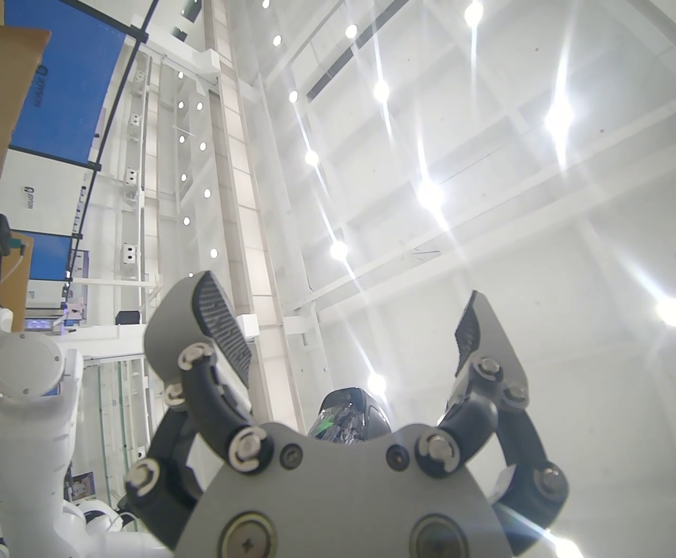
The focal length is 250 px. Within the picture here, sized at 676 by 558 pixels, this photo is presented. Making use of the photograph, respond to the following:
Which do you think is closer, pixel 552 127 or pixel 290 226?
pixel 552 127

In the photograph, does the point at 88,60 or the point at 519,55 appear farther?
the point at 519,55

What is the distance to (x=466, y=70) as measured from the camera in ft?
12.656

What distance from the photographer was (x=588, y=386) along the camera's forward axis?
3.324 metres

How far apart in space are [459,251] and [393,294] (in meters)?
1.329

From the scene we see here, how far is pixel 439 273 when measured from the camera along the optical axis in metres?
4.283

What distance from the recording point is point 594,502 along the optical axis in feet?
10.313

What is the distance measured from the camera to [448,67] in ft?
13.127

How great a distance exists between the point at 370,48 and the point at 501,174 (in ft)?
11.492

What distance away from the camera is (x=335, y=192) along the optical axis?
517.0 centimetres

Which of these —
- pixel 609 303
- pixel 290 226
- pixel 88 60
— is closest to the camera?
pixel 88 60

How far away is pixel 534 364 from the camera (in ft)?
12.215

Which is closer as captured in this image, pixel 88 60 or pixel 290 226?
pixel 88 60

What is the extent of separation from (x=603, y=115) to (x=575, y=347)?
326.0 cm

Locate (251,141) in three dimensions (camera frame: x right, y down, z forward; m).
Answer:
(-2.512, -3.658, 6.605)

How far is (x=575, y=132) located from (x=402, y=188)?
8.567 ft

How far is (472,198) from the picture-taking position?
423.5 cm

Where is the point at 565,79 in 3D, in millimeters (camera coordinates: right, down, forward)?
(3128, -2850, 3226)

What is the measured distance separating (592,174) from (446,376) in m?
3.655

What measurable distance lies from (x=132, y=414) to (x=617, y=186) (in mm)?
9986

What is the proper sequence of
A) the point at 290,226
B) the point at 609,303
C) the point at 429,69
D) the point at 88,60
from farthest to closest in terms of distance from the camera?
the point at 290,226 > the point at 429,69 > the point at 609,303 > the point at 88,60

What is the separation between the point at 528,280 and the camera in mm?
3756

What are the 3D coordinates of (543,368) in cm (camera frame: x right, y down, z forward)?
(296.0, 134.3, 366.1)
